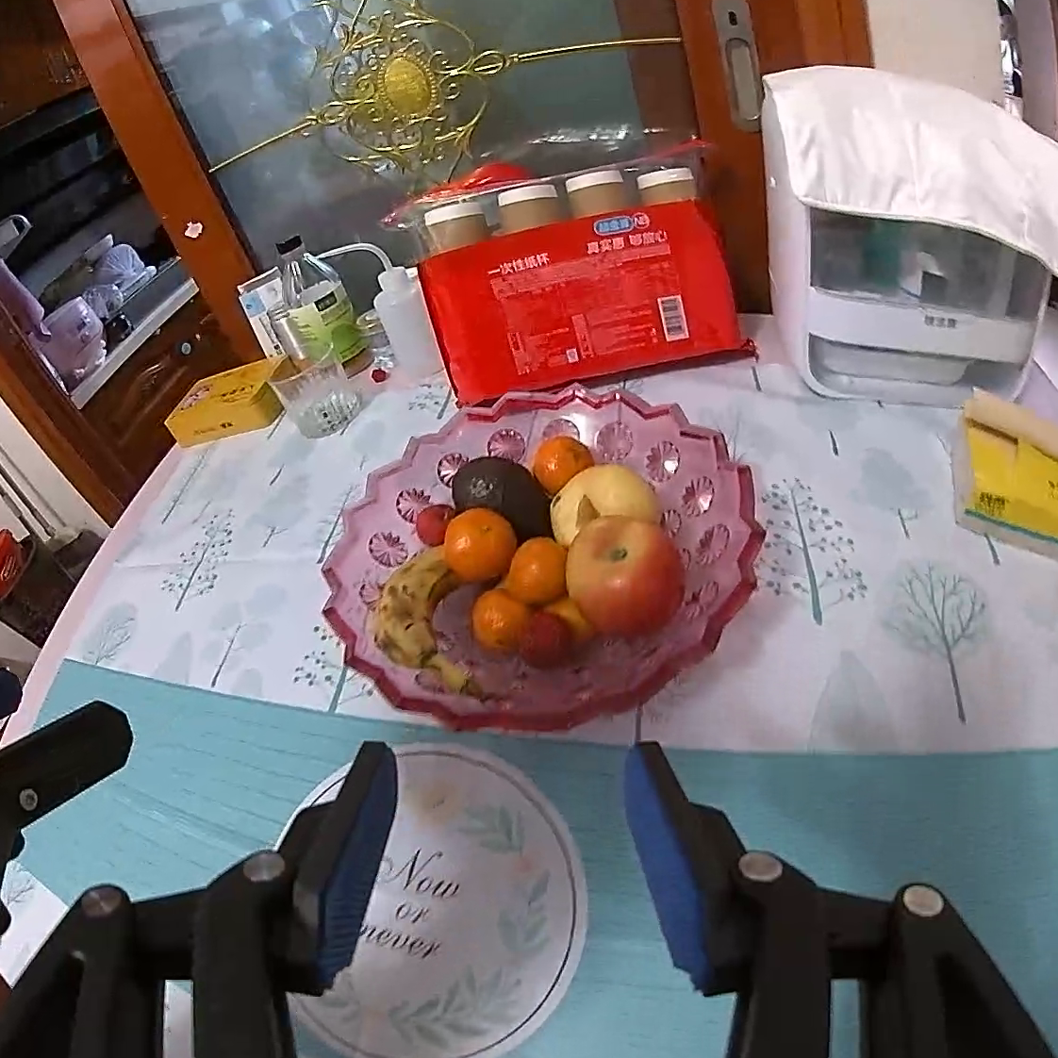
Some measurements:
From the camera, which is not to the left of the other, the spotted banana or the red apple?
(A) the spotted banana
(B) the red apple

B

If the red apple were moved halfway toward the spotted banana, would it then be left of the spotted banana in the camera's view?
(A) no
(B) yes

A

